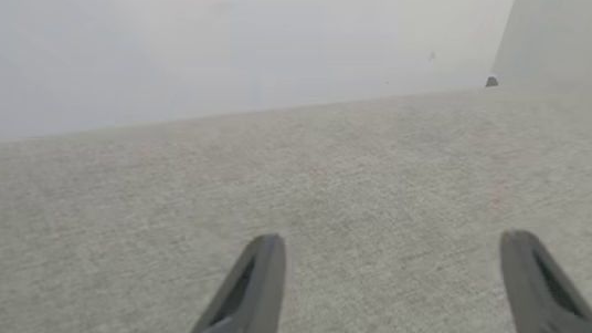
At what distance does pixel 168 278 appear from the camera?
0.17 metres

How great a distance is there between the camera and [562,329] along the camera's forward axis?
0.07m

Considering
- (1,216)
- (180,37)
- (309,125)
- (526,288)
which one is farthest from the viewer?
(180,37)

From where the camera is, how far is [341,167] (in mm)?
234

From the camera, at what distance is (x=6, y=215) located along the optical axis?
0.19m

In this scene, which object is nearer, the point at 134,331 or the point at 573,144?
the point at 134,331

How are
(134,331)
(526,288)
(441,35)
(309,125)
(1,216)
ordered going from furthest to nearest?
1. (441,35)
2. (309,125)
3. (1,216)
4. (134,331)
5. (526,288)

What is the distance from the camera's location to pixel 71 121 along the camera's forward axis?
400 mm

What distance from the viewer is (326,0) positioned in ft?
1.47

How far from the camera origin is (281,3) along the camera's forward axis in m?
0.43

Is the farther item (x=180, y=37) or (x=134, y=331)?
(x=180, y=37)

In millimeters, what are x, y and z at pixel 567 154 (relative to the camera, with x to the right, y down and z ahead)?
(145, -7, 271)

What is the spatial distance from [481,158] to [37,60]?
28.3 centimetres

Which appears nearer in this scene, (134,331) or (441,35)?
(134,331)

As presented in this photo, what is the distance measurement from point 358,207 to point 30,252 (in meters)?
0.11

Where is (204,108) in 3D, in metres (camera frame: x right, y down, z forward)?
(-0.069, -0.046, 0.446)

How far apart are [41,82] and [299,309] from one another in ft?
0.95

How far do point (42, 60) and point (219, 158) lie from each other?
19.7 centimetres

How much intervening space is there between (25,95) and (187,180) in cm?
21.3

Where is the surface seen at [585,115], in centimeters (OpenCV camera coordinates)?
(19.0, -3.4, 33.0)

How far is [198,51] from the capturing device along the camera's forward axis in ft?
1.38

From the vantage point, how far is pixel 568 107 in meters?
0.34

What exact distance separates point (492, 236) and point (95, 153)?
0.16 metres
